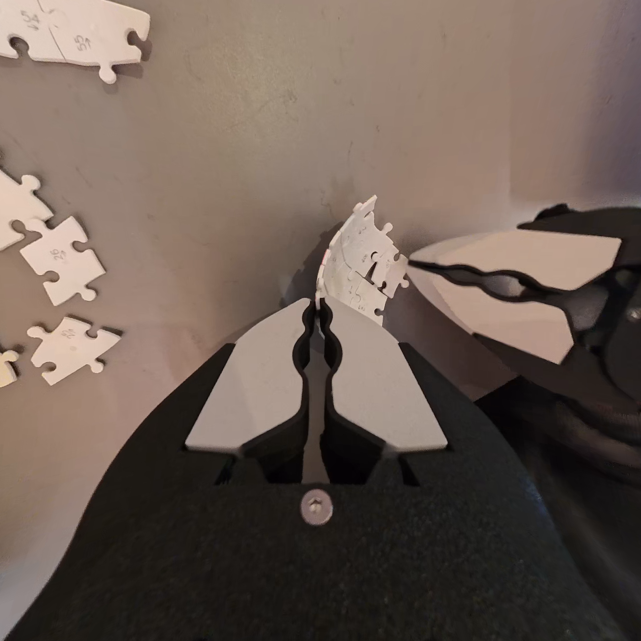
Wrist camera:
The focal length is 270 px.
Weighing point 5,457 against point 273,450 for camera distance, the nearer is point 273,450.
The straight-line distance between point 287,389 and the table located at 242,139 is 13.2 cm.
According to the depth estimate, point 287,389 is 7.7 cm from the camera.
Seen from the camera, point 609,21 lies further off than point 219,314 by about 2.7 cm.
